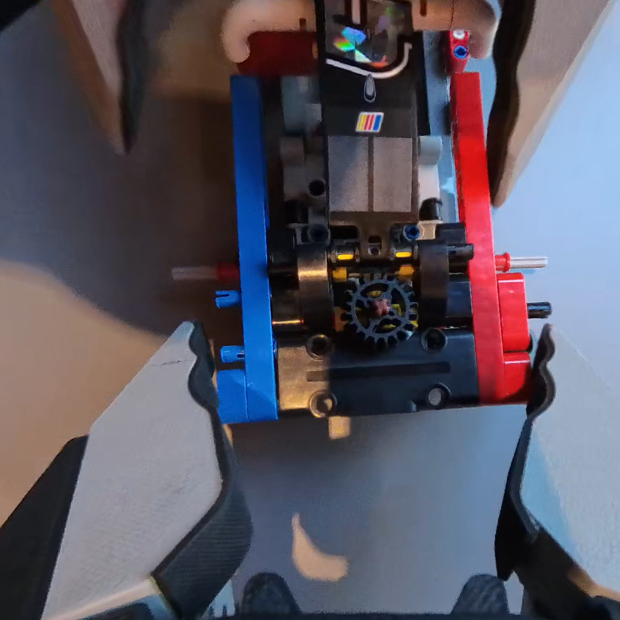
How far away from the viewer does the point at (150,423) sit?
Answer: 0.092 m
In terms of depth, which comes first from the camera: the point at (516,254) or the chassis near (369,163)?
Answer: the chassis near (369,163)
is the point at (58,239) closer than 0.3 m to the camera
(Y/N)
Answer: Y
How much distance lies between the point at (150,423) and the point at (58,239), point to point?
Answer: 0.120 m
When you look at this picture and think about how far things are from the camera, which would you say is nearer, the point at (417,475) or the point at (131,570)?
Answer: the point at (131,570)
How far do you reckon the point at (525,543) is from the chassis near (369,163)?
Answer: 0.092 m
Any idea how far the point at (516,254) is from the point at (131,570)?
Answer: 0.164 m
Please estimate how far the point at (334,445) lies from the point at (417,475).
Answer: 0.034 m
